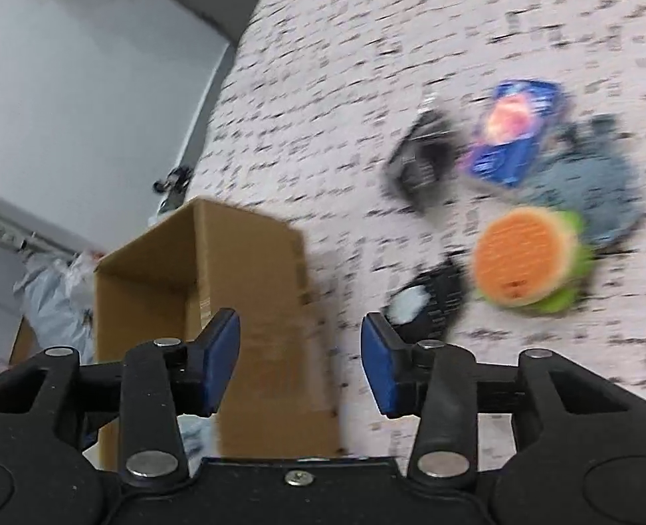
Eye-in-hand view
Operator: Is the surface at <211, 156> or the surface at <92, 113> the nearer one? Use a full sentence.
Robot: Between the surface at <211, 156> and the surface at <92, 113>, the lens is nearest to the surface at <211, 156>.
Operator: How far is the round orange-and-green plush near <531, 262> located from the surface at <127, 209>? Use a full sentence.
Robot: The vector from the round orange-and-green plush near <531, 262> to the surface at <127, 209> has a length of 1384 millimeters.
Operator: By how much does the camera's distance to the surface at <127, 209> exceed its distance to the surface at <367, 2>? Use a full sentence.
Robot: The depth of the surface at <127, 209> exceeds that of the surface at <367, 2> by 950 millimeters.
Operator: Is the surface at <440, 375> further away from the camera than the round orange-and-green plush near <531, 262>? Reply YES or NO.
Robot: NO
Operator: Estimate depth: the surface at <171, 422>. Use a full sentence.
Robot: The depth of the surface at <171, 422> is 69 millimeters.
